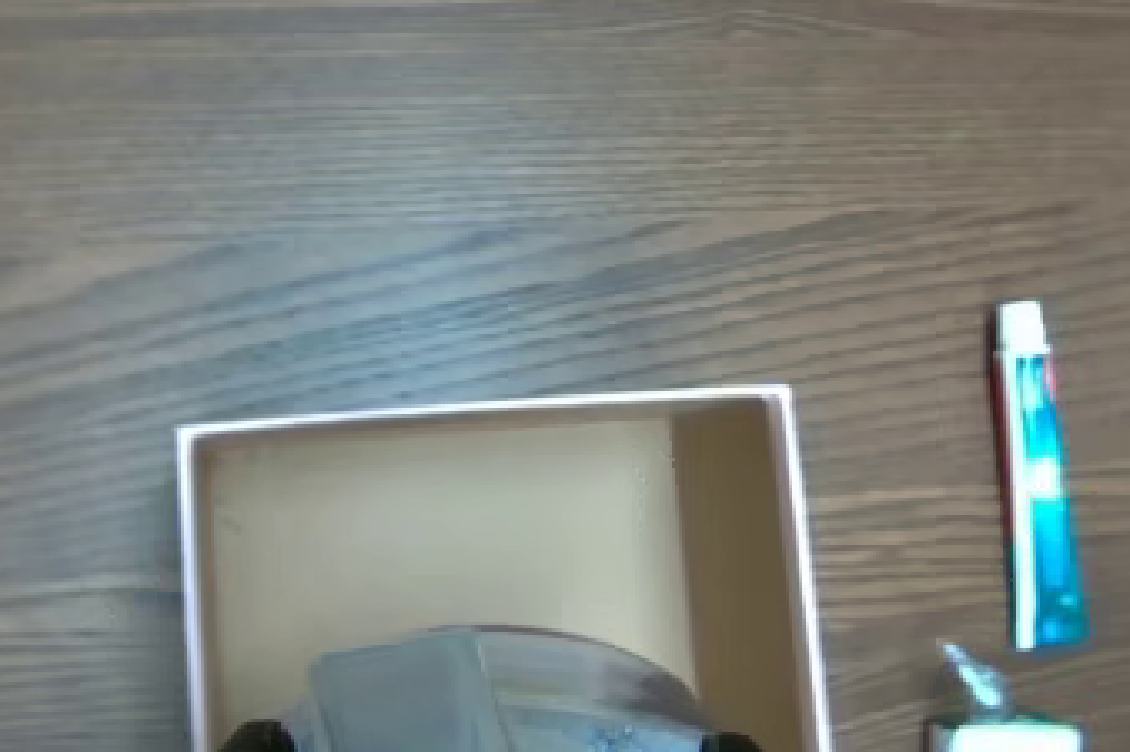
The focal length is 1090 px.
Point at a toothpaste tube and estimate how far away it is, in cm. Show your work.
Pixel: (1031, 442)
Opposite edges: (1025, 301), (1052, 644)
Size in the image = √((1052 - 1025)² + (644 - 301)²) = 344 px
Physical size ≈ 14.6 cm
Distance = focal length × physical size / size in the image = 1090 × 14.6 / 344 = 46.3 cm
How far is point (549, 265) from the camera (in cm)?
43.9
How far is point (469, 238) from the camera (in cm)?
43.3
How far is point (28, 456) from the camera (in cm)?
38.9
